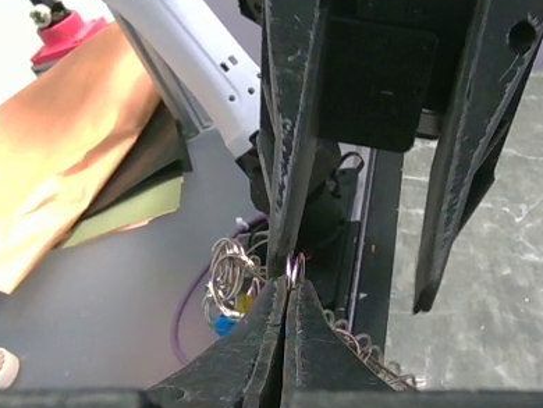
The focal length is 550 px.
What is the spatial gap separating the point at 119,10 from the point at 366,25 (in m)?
0.357

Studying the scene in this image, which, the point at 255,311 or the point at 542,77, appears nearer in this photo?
the point at 255,311

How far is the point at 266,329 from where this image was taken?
10.4 centimetres

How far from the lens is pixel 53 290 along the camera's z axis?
70.1cm

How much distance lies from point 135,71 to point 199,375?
901 mm

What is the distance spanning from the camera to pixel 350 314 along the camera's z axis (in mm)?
500

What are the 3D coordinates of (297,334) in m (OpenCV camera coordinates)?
(0.005, 0.024, 0.100)

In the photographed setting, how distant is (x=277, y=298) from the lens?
0.125 meters

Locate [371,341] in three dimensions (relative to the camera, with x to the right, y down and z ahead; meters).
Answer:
(0.087, 0.120, 0.470)

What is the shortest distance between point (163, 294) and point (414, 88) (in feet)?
1.586

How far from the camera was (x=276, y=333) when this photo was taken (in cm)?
10.3

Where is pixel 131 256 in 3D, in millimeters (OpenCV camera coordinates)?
(-173, 66, 689)

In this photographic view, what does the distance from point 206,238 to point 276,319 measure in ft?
1.817

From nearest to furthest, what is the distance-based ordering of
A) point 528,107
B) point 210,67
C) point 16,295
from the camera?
point 210,67
point 528,107
point 16,295

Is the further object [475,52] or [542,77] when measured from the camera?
[542,77]

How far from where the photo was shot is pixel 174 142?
0.816 m

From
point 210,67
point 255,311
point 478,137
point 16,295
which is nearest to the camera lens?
point 255,311

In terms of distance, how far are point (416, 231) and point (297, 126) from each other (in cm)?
41.1

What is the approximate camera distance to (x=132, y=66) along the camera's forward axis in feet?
3.045

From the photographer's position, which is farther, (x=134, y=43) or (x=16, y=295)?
(x=134, y=43)

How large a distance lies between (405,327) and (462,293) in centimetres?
5.9

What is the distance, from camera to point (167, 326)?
57.4 centimetres

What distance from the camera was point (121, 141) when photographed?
87.4cm
